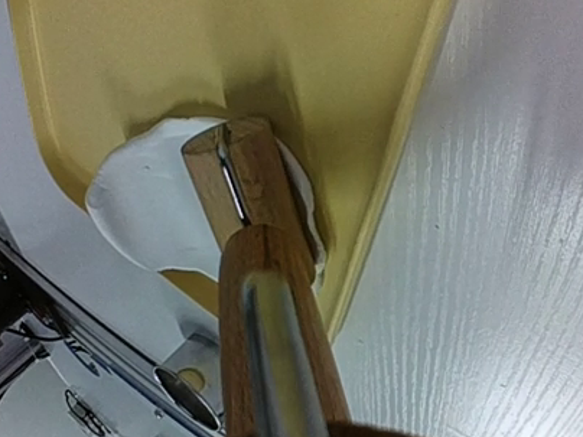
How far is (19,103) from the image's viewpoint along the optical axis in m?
0.305

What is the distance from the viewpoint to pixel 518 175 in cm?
11.9

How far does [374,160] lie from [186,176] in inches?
3.23

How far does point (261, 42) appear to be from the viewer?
0.481 feet

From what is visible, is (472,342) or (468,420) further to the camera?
(468,420)

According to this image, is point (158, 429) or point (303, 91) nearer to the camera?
point (303, 91)

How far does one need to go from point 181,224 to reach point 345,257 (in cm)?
7.6

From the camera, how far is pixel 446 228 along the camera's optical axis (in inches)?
5.64

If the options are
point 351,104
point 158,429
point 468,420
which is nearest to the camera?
point 351,104

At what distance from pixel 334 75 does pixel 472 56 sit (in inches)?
1.64

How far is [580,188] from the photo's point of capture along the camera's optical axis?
0.108 metres

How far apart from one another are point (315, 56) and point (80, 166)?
203mm

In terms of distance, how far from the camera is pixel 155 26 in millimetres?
174

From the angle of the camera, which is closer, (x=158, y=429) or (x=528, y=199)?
(x=528, y=199)

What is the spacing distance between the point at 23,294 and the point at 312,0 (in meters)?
0.590

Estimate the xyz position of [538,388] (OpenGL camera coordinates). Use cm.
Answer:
(8.7, -6.0, -15.4)

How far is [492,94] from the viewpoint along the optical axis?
111 millimetres

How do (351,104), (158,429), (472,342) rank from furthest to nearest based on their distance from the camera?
1. (158,429)
2. (472,342)
3. (351,104)

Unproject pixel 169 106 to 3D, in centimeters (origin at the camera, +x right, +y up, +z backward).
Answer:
(-5.0, 4.6, -19.5)

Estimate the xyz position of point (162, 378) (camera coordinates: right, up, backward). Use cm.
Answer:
(-8.6, -10.4, -30.9)

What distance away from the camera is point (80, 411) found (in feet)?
3.100

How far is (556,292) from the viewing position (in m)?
0.129

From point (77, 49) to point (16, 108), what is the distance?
0.437 ft
